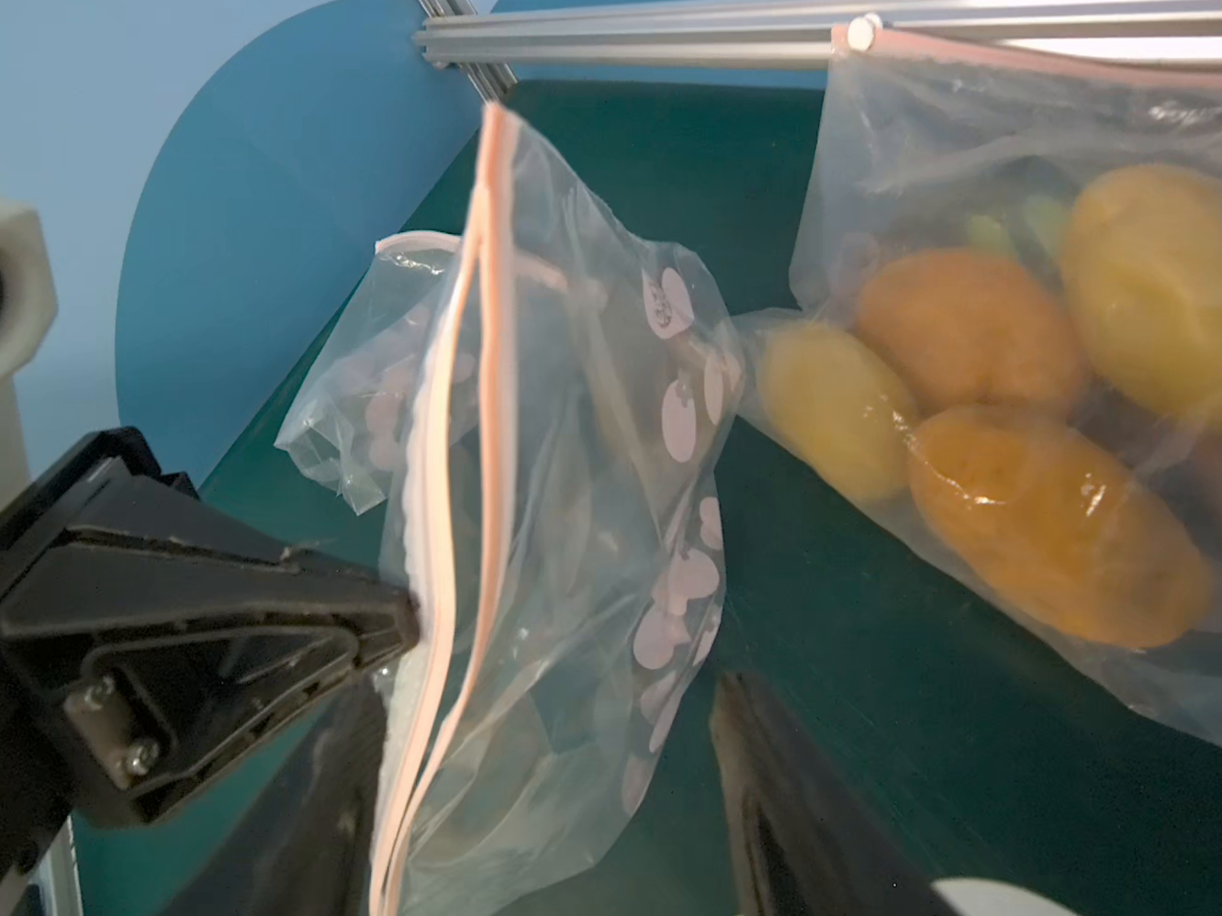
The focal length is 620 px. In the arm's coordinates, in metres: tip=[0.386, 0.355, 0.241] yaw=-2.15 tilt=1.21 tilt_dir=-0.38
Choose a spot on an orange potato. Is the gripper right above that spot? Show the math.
Orange potato: pixel (1036, 506)
Where the gripper would land: (802, 849)
Gap right in the picture ≈ 0.109 m
Gap up in the picture ≈ 0.081 m
Picture right, in the arm's axes = (cos(yaw), sin(yaw)) = (cos(-2.15), sin(-2.15)) = (-0.547, -0.837)
Picture up, in the arm's axes = (-sin(yaw), cos(yaw)) = (0.837, -0.547)
Move = gap right × picture right + gap up × picture up = 0.109 × (-0.547, -0.837) + 0.081 × (0.837, -0.547) = (0.008, -0.136) m
Goal = tip + move = (0.386, 0.355) + (0.008, -0.136) = (0.394, 0.219) m
Length of the move = √(0.008² + (-0.136)²) = 0.136 m
Lined up (within 0.02 m)? 0.136 ≥ 0.02, so no
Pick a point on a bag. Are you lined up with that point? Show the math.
Bag: pixel (1084, 368)
Where the gripper would land: (802, 849)
Gap right in the picture ≈ 0.143 m
Gap up in the picture ≈ 0.125 m
Picture right, in the arm's axes = (cos(yaw), sin(yaw)) = (cos(-2.15), sin(-2.15)) = (-0.547, -0.837)
Picture up, in the arm's axes = (-sin(yaw), cos(yaw)) = (0.837, -0.547)
Move = gap right × picture right + gap up × picture up = 0.143 × (-0.547, -0.837) + 0.125 × (0.837, -0.547) = (0.026, -0.188) m
Goal = tip + move = (0.386, 0.355) + (0.026, -0.188) = (0.412, 0.167) m
Length of the move = √(0.026² + (-0.188)²) = 0.190 m
Lined up (within 0.02 m)? 0.190 ≥ 0.02, so no
